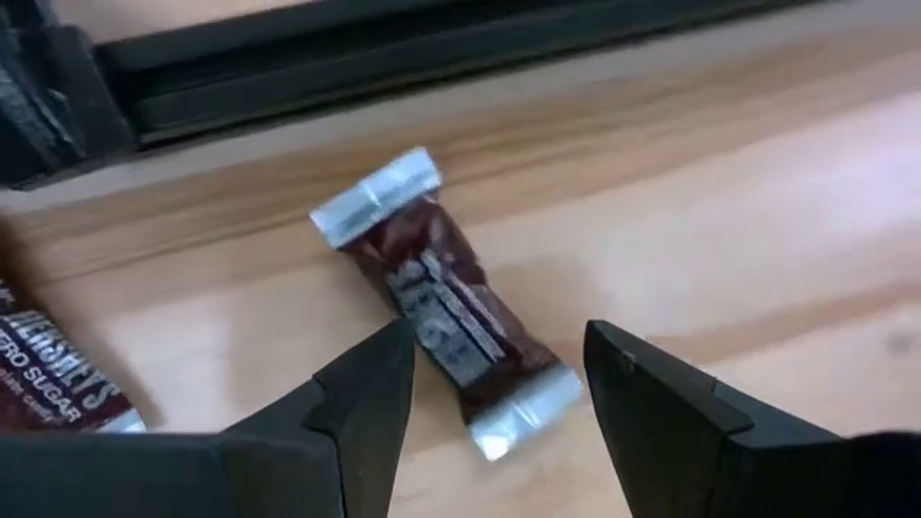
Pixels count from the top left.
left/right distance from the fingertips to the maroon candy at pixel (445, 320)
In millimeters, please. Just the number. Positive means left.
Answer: 14
